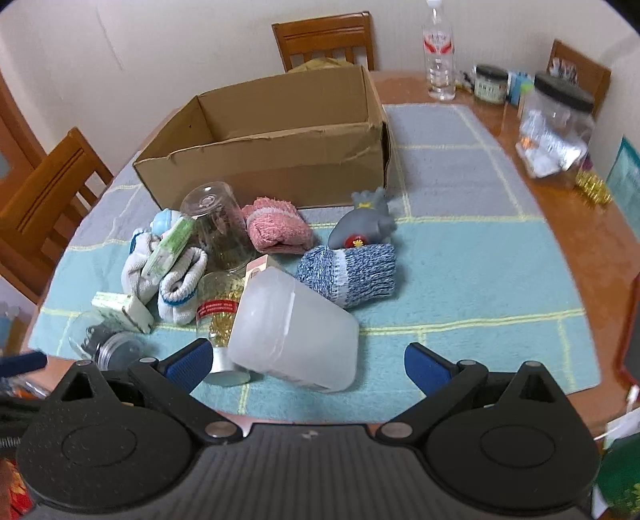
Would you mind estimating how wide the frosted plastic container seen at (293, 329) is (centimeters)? 6.1 cm
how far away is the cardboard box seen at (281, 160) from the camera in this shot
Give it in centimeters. 28.2 cm
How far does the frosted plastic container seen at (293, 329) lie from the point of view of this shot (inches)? 6.9 in
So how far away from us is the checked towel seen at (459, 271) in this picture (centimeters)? 25.9 cm
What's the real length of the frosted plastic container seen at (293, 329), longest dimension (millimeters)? 91 mm
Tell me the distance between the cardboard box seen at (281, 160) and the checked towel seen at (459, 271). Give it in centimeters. 20.6 cm
